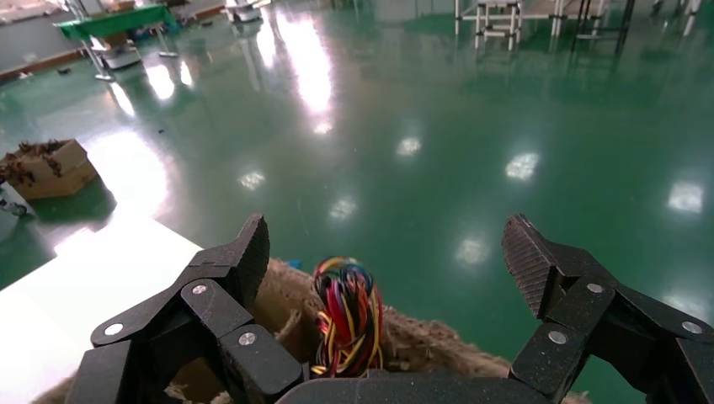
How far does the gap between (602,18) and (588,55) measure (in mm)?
832

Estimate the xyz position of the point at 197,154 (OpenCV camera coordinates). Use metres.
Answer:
(-1.113, -0.355, 2.512)

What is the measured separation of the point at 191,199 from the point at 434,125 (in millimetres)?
1516

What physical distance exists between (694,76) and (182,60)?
4965 millimetres

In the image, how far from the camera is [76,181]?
7.862 feet

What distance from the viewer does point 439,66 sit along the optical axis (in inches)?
119.37

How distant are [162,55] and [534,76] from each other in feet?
15.330

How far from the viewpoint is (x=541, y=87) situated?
2478 millimetres

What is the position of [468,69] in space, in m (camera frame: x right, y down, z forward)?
(0.868, -1.089, 2.915)

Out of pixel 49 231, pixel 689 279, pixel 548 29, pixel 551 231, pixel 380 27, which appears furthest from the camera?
pixel 380 27

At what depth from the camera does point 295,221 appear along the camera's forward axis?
178.6 cm

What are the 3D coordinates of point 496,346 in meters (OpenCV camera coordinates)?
(0.433, 0.445, 1.158)

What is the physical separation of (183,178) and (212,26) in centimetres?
463.5

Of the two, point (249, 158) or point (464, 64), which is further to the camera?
point (464, 64)

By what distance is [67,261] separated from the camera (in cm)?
72.2

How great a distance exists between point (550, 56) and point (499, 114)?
1.028 m

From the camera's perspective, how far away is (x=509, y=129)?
2.131 meters

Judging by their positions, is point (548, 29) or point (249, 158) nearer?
point (249, 158)

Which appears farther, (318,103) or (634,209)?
(318,103)

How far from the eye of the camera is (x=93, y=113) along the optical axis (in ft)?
11.651

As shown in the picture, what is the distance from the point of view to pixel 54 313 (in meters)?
0.612

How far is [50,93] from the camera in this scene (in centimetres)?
439.8

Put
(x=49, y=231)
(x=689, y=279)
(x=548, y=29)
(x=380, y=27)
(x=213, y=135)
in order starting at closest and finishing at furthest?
(x=689, y=279) → (x=49, y=231) → (x=213, y=135) → (x=548, y=29) → (x=380, y=27)
